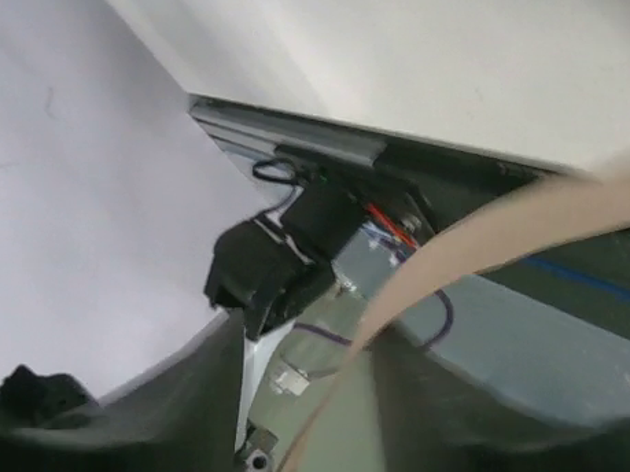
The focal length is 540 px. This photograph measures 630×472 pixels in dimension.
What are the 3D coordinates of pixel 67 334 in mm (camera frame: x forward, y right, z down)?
(689, -324, 128)

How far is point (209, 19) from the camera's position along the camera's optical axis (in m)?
0.42

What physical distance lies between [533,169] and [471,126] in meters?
0.04

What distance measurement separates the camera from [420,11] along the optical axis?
253 mm

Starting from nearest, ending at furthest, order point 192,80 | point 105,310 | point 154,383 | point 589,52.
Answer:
point 154,383, point 589,52, point 192,80, point 105,310

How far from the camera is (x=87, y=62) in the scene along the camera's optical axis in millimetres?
614

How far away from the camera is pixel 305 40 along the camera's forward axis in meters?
0.35

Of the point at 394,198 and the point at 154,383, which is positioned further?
the point at 394,198

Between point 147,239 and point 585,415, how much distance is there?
56.5 centimetres

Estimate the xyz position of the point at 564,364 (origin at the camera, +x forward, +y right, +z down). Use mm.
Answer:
(471, 220, 114)

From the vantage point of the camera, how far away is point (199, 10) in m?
0.42

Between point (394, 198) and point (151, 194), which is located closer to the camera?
point (394, 198)

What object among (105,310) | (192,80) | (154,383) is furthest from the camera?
(105,310)

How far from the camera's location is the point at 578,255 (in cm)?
31.3

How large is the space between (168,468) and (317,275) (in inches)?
13.87

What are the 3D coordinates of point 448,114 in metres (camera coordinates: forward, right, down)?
(0.305, 0.074, -0.069)

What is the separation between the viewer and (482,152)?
0.32m

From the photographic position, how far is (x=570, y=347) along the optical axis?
1.424ft

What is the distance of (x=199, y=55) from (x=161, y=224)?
11.28 inches

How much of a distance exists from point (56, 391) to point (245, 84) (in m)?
0.30

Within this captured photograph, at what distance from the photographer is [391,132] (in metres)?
0.37

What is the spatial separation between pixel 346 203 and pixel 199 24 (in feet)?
0.62

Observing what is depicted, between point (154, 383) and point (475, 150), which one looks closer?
point (154, 383)
